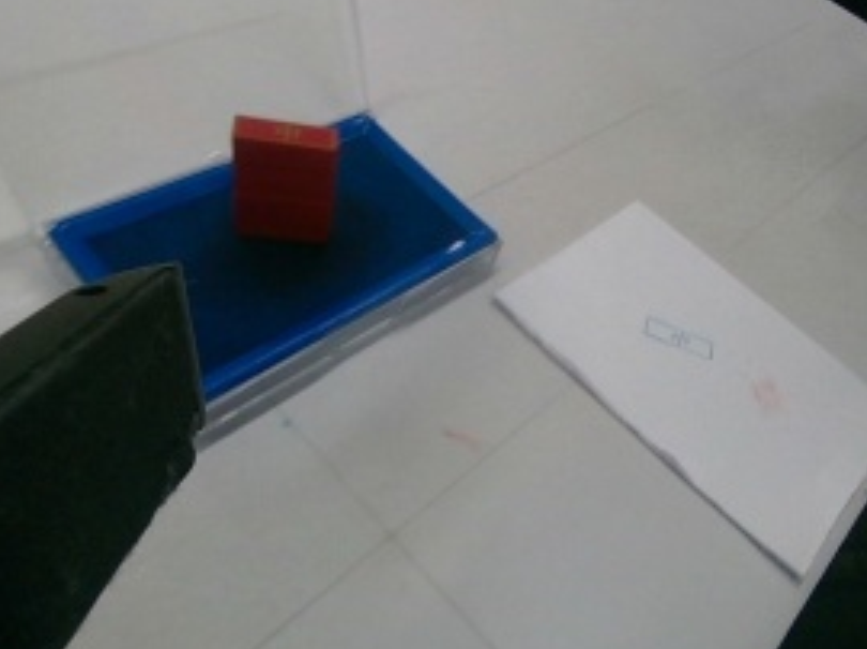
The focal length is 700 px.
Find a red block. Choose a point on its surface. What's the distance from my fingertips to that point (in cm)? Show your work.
Where the fingertips would meet: pixel (525, 323), depth: about 10.8 cm
Red block: pixel (284, 175), depth: about 22.3 cm
Forward = object depth - fingertip depth = 22.3 - 10.8 = 11.5 cm
Right of the fingertips: about -7.2 cm
Down from the fingertips: about -5.3 cm
Total distance = sqrt(forward^2 + right^2 + down^2) = sqrt(11.5^2 + (-7.2)^2 + (-5.3)^2) = 14.6 cm
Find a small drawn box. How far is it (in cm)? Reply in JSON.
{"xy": [675, 338], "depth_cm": 28.8}
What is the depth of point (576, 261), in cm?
29.8
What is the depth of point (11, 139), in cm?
21.9
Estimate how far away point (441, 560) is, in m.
0.21
